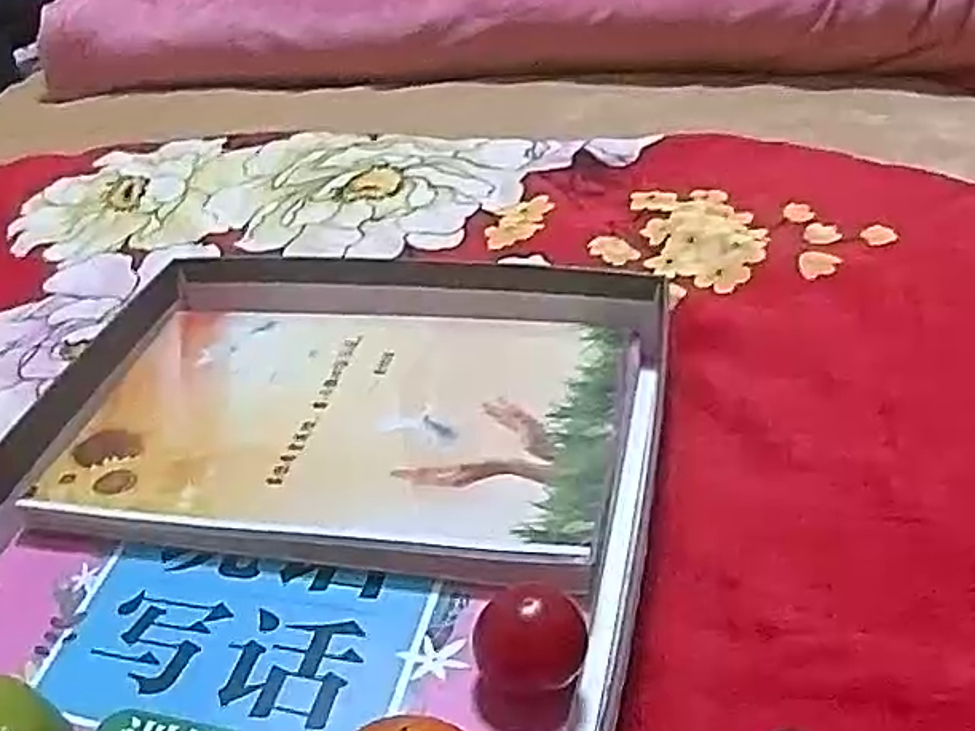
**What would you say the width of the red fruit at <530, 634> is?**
About 29mm, judging by the image.

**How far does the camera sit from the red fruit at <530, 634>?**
Looks like 251mm.

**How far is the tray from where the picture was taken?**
About 321mm from the camera.

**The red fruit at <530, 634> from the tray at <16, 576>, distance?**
That's roughly 185mm.

